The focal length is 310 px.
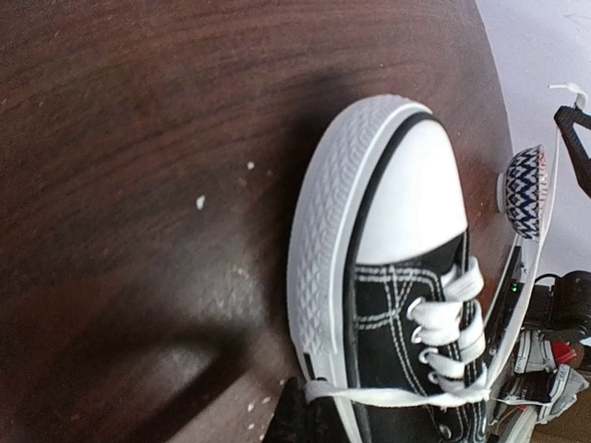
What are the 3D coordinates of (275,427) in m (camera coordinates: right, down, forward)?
(-0.007, 0.047, 0.064)

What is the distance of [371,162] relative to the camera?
90mm

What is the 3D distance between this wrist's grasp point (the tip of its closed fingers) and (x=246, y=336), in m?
0.028

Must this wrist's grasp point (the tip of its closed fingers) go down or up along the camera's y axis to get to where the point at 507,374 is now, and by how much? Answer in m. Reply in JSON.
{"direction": "down", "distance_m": 0.251}

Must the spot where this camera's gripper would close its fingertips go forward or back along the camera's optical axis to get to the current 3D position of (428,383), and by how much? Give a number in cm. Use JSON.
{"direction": "forward", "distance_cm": 2.1}

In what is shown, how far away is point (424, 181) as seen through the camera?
95 mm

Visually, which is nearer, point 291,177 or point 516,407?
point 291,177

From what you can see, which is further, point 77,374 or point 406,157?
point 406,157

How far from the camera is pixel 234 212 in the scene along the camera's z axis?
0.098 m

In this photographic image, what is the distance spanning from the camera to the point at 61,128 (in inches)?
2.38

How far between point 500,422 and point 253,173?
84.3 centimetres

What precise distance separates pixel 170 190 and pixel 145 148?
0.014 m

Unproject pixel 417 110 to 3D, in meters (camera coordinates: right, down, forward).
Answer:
(0.041, -0.043, 0.101)

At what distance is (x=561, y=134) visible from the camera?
0.613ft

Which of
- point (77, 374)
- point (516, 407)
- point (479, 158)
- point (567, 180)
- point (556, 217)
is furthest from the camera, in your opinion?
point (516, 407)

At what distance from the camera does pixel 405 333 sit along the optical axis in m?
0.103

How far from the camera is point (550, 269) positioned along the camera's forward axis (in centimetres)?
51.4

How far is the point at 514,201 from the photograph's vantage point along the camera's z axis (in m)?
0.278

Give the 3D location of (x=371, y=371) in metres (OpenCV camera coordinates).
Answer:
(0.025, 0.051, 0.103)

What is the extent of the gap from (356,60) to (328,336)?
0.124 m

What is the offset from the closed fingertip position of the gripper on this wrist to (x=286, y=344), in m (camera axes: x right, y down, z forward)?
(-0.008, -0.009, 0.023)

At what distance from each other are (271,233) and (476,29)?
1.230ft

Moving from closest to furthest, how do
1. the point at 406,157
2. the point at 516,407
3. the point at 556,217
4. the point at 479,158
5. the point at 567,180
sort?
the point at 406,157
the point at 479,158
the point at 567,180
the point at 556,217
the point at 516,407

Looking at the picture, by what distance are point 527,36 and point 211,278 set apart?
51.2 centimetres

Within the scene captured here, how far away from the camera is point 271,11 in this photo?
10.0cm

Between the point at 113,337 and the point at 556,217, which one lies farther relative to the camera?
the point at 556,217

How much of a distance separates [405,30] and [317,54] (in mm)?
95
